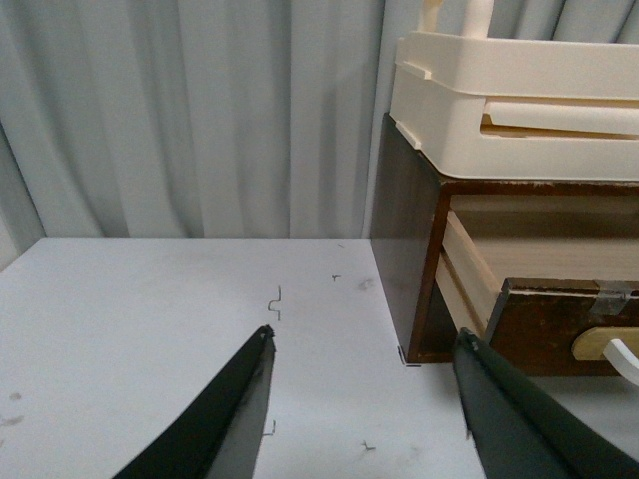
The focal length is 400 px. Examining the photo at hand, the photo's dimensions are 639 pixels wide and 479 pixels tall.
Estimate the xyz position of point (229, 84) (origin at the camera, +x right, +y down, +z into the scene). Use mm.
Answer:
(-121, -209, 539)

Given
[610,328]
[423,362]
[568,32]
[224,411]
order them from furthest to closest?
1. [568,32]
2. [423,362]
3. [610,328]
4. [224,411]

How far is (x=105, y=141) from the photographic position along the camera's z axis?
1.893ft

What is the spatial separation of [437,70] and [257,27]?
27.3cm

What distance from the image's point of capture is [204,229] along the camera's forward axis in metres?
0.656

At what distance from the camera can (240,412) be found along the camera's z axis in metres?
0.073

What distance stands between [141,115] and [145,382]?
13.92 inches

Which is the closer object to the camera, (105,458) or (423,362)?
(105,458)

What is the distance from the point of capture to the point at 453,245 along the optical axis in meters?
0.322

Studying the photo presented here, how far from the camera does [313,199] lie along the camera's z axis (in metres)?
0.636

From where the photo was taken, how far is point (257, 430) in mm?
87

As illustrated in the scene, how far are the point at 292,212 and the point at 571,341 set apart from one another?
0.464m

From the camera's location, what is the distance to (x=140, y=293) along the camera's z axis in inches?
21.21

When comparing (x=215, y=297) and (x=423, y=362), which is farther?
(x=215, y=297)

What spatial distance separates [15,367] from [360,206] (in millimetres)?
492

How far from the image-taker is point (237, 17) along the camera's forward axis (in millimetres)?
500

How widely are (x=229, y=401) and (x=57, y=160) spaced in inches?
25.31

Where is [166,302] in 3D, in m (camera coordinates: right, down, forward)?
(-0.202, 0.083, 0.524)

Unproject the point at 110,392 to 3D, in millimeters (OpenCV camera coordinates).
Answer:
(-212, 155, 398)

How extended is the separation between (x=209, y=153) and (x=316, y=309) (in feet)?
0.904

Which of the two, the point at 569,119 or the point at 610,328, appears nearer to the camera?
the point at 610,328

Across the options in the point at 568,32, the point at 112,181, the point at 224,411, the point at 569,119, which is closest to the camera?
the point at 224,411

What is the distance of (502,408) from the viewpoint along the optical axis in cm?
7.6
